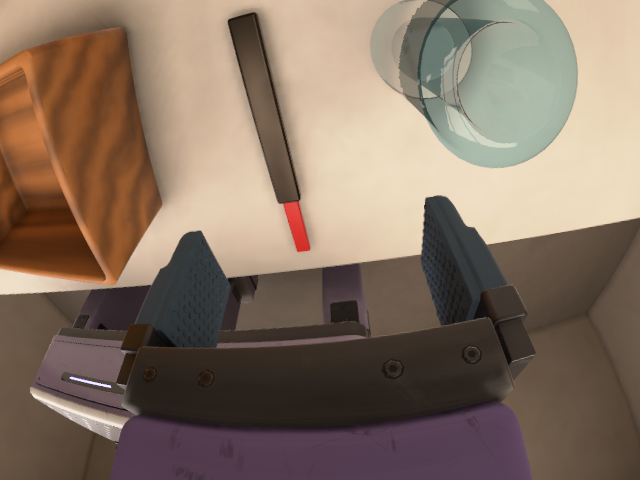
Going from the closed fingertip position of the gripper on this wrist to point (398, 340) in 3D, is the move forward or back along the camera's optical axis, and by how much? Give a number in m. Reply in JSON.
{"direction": "back", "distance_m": 0.068}

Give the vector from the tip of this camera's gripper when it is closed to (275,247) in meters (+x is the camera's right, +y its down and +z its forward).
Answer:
(-0.050, 0.006, 0.215)

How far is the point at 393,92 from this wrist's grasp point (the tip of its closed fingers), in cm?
17.5

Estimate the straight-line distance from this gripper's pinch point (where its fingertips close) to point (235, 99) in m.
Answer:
0.18

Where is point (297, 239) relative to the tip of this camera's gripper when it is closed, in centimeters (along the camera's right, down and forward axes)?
(-2.3, -0.4, 19.7)

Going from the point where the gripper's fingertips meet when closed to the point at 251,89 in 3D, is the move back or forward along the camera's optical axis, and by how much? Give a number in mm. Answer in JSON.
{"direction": "forward", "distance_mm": 86}

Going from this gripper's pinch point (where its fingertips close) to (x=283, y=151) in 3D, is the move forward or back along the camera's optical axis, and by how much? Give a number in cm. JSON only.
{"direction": "forward", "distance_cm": 12.4}

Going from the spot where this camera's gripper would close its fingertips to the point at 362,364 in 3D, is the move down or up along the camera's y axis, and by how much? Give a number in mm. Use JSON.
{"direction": "down", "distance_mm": 24}

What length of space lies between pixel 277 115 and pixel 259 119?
1.6cm

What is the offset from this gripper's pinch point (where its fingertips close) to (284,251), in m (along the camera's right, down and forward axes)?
(-0.040, 0.010, 0.219)

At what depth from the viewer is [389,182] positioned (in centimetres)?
29.0

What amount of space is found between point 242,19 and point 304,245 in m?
0.24

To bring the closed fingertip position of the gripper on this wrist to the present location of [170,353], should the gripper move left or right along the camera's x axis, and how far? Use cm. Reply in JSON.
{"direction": "left", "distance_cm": 3.8}

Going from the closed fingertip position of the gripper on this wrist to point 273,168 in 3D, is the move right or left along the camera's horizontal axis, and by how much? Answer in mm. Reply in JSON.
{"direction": "left", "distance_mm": 41}

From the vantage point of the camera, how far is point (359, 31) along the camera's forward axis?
0.644ft

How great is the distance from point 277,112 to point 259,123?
0.02 m

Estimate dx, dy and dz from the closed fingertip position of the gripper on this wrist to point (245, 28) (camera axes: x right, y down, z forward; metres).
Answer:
(-0.055, -0.164, 0.052)

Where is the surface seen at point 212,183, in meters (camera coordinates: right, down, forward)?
(-0.110, -0.058, 0.289)

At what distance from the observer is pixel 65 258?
0.22 metres

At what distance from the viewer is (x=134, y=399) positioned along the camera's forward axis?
59 millimetres
